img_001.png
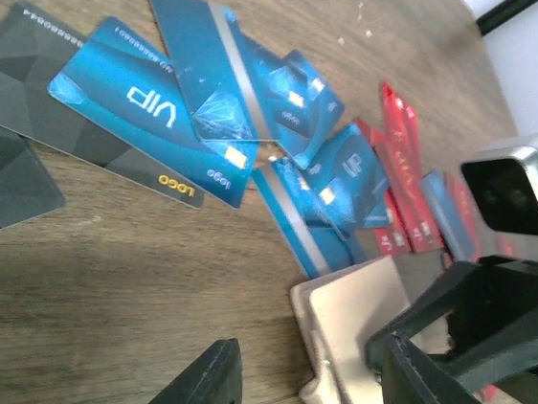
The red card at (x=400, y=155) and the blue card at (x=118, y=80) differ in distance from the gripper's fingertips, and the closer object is the blue card.
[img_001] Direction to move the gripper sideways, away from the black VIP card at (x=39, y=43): right.
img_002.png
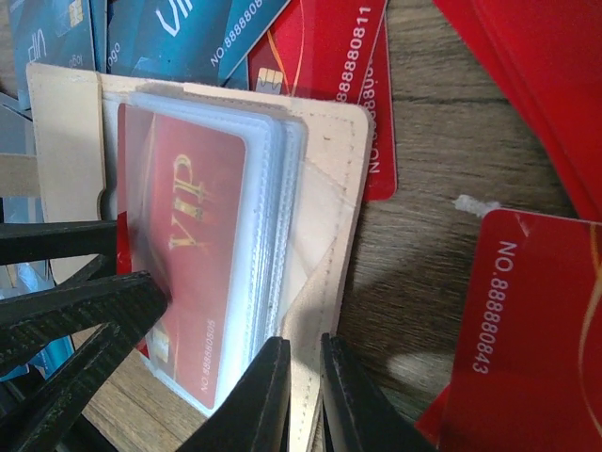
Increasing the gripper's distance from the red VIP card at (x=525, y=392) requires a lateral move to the left.
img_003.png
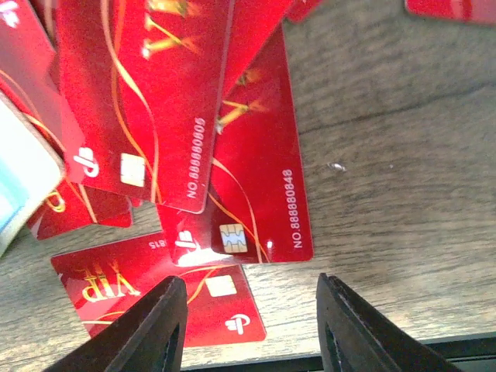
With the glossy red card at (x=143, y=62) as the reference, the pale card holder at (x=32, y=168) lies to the left in the picture.
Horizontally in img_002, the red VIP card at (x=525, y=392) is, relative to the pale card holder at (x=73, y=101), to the right.
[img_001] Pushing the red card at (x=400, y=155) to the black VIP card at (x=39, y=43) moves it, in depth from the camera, closer
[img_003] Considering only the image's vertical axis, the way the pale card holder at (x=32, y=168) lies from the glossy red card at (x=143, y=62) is down.
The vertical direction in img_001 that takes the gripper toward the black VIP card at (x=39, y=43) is up.
